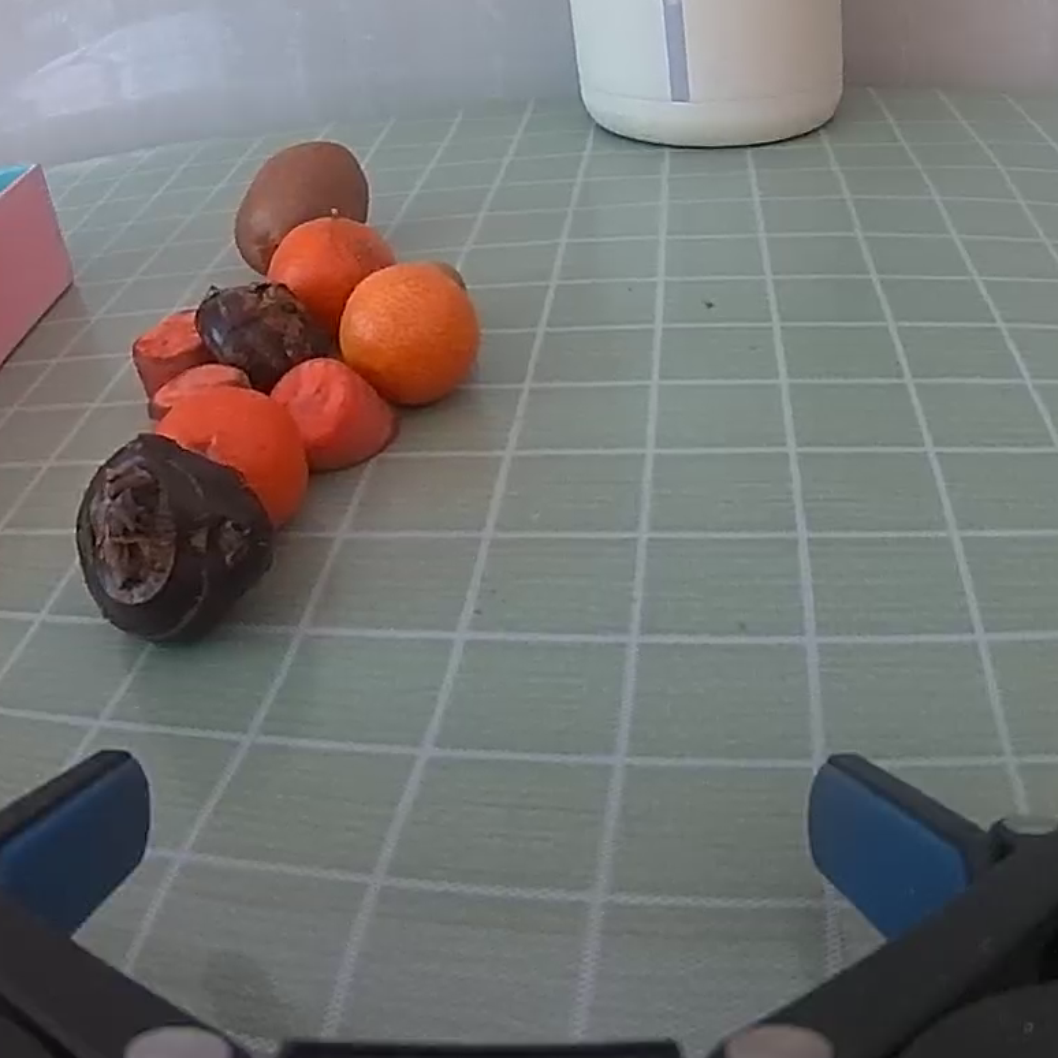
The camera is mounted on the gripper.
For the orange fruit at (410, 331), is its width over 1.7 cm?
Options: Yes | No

Yes

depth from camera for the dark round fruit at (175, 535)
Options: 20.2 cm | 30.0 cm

20.2 cm

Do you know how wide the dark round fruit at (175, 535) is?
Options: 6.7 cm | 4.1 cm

4.1 cm

